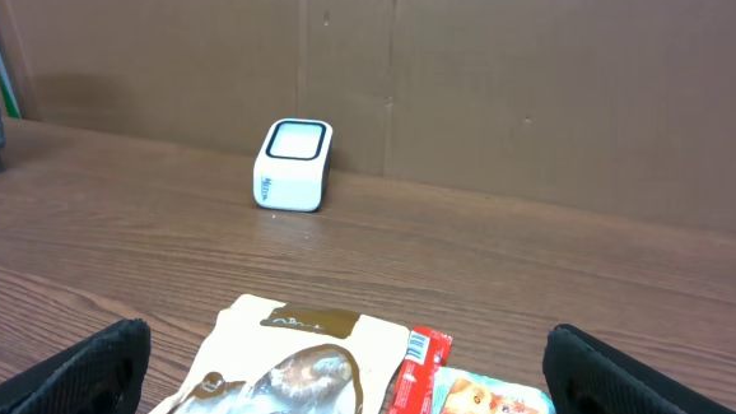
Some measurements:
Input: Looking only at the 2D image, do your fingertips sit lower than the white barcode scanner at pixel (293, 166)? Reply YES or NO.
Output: YES.
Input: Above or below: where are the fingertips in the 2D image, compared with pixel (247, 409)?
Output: The fingertips appear above pixel (247, 409) in the 2D image.
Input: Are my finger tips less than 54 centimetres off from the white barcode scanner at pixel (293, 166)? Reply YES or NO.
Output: YES.
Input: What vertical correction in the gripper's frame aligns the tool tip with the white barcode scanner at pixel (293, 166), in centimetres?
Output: You'd move 11.5 centimetres down.
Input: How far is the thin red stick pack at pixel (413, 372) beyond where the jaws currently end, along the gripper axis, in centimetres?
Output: 14.6 centimetres along the approach axis.
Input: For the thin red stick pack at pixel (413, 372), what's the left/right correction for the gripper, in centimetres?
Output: Probably 4.6 centimetres right.
